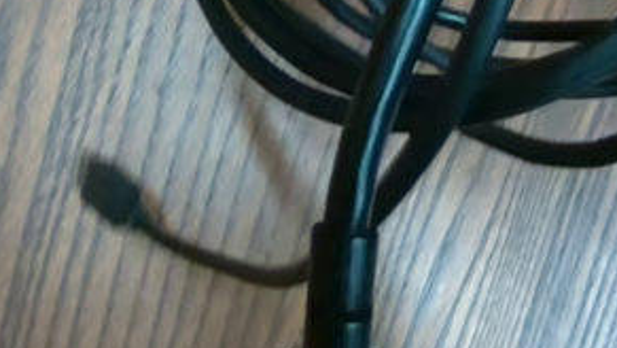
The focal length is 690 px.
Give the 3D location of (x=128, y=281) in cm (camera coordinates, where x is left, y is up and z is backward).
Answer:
(5.6, -3.3, -21.9)

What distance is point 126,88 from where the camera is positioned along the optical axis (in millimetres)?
222

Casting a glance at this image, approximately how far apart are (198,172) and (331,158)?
0.141 ft

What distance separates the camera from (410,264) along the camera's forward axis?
223 millimetres

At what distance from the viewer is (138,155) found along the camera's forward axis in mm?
221

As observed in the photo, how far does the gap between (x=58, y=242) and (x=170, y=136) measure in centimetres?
4.8

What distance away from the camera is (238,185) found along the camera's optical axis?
8.73 inches

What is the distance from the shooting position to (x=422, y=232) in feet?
0.732

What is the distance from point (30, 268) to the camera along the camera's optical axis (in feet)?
0.716

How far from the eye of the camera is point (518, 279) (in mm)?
224

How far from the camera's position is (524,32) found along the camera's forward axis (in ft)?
0.740

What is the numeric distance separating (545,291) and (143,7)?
6.31 inches

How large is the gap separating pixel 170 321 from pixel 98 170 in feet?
0.172

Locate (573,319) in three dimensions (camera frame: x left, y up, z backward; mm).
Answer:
(-87, -47, -224)

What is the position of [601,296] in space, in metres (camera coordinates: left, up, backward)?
(-0.097, -0.040, -0.225)

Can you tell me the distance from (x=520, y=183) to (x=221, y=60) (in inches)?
4.16

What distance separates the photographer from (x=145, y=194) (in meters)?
0.220
